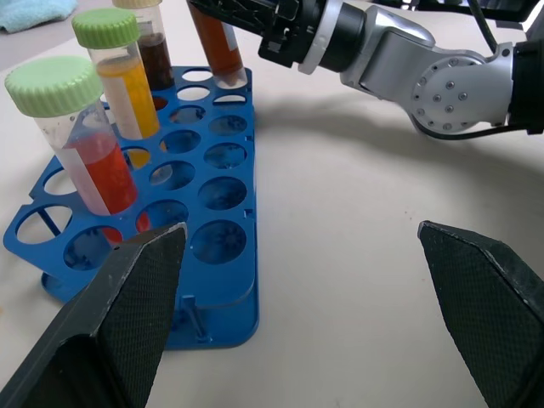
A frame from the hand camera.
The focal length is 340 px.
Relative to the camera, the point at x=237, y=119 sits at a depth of 25 cm.
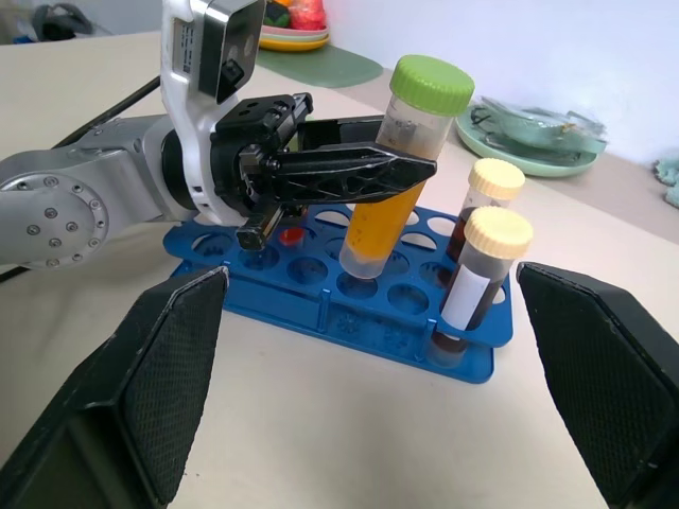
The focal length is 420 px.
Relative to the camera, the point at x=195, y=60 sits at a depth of 18 cm.
